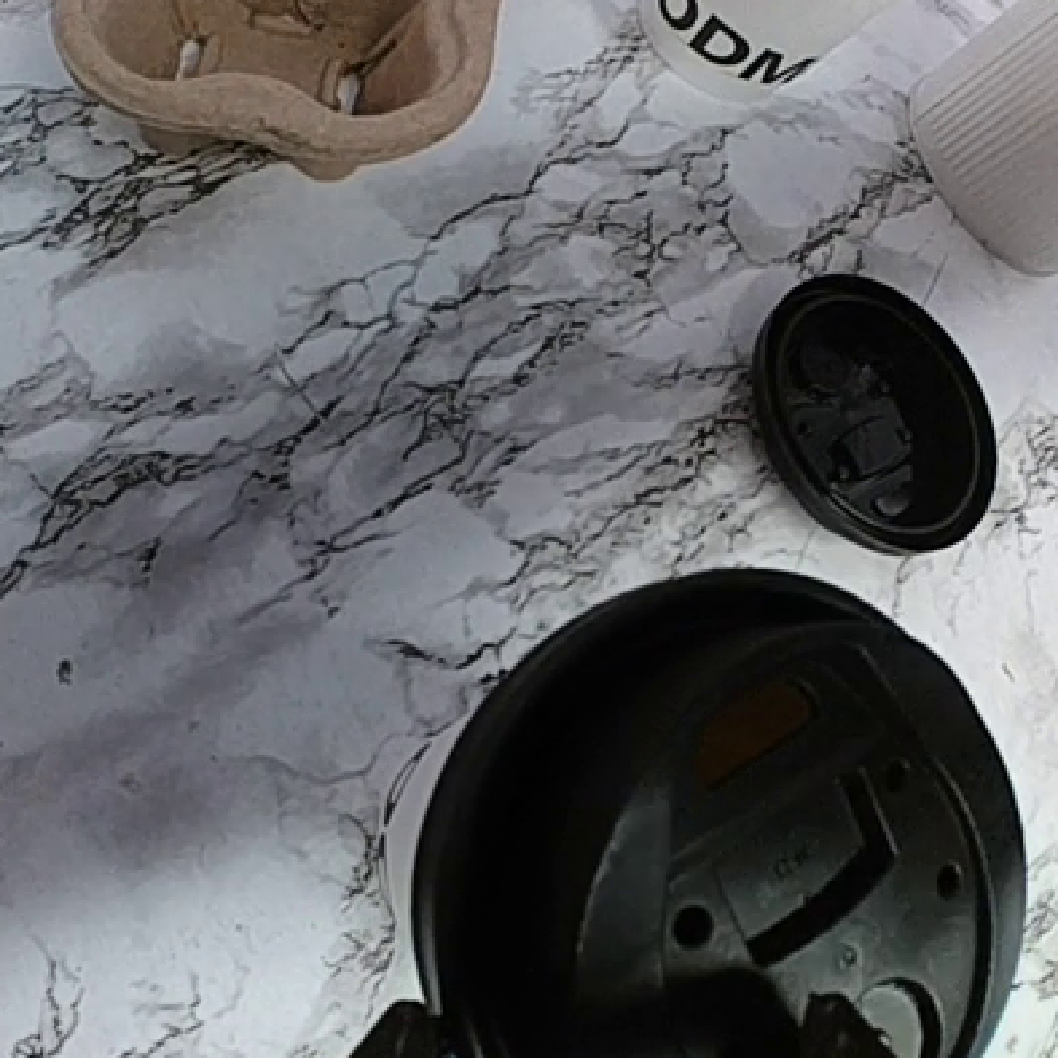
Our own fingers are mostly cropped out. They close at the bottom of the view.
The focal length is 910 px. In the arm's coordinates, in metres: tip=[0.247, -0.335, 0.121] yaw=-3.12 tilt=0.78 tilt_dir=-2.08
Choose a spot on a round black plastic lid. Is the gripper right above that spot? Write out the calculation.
Round black plastic lid: at (871, 409)
Where the gripper would land: (617, 1040)
Offset right in the image ≈ 0.147 m
Offset up in the image ≈ 0.142 m
Image right, in the arm's axes = (cos(yaw), sin(yaw)) = (cos(-3.12), sin(-3.12)) = (-1.000, -0.022)
Image up, in the arm's axes = (-sin(yaw), cos(yaw)) = (0.022, -1.000)
Move = offset right × image right + offset up × image up = 0.147 × (-1.000, -0.022) + 0.142 × (0.022, -1.000) = (-0.144, -0.145) m
Target = tip + move = (0.247, -0.335) + (-0.144, -0.145) = (0.103, -0.480) m
Length of the move = √((-0.144)² + (-0.145)²) = 0.204 m
Lined up (within 0.02 m)? 0.204 ≥ 0.02, so no
